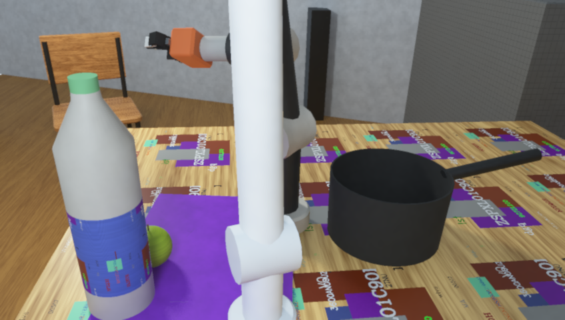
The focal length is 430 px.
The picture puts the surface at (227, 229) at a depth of 19.3 inches.
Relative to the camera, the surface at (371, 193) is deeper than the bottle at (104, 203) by 13.8 inches.
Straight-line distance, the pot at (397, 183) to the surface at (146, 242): 18.7 inches.
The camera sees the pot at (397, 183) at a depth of 32.2 inches.
